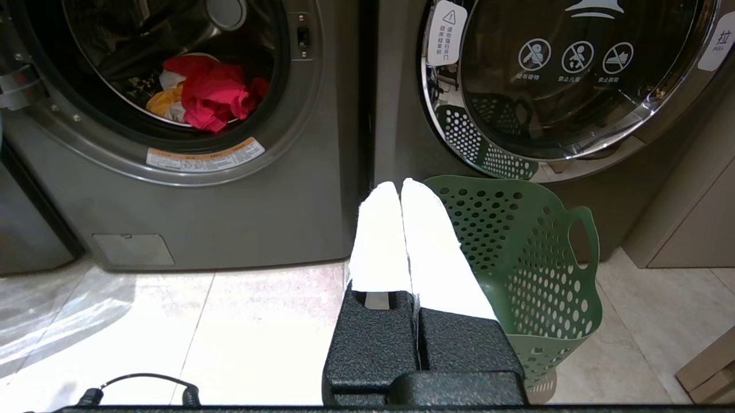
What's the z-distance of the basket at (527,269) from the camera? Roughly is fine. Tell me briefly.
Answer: Approximately 82cm.
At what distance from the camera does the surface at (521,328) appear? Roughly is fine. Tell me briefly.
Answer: The surface at (521,328) sits about 81cm away.
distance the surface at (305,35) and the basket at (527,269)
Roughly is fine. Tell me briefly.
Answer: I get 66cm.
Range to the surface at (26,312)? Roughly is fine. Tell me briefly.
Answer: 86cm.
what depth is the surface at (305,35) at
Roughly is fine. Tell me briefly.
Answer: I'd say 63cm.
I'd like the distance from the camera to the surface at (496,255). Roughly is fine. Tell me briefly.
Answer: Estimated at 90cm.
